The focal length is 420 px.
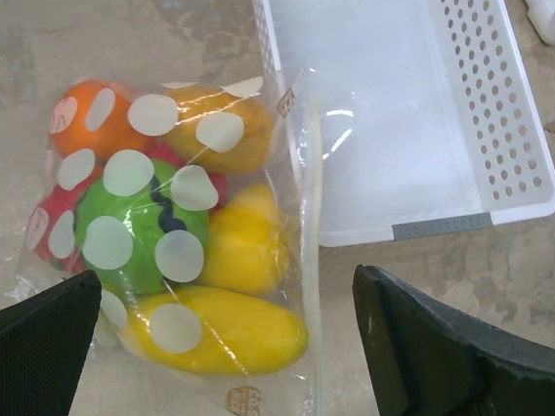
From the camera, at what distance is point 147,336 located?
0.227 meters

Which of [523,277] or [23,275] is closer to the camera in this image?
[23,275]

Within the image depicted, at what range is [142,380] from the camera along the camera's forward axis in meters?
0.334

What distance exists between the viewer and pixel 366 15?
437mm

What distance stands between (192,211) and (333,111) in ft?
0.731

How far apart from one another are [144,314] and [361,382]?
0.219 m

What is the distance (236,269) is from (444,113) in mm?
280

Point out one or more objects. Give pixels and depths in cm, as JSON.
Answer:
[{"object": "zipper", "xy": [314, 211], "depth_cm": 26.1}, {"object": "zip-top bag", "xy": [266, 161], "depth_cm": 28.6}]

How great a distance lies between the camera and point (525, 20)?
0.471m

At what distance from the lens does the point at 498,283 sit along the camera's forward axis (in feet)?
1.322

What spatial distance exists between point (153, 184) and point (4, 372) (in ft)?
0.510

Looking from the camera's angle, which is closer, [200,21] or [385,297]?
[385,297]

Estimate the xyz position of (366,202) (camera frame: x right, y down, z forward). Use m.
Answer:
(0.082, -0.005, 0.395)

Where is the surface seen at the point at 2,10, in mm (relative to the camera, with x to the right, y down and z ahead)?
(-260, -187, 377)

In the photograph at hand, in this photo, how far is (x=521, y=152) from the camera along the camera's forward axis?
361mm

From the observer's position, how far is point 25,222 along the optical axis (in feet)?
1.123

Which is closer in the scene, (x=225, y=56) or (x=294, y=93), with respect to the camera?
(x=294, y=93)

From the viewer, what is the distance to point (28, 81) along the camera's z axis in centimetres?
36.7
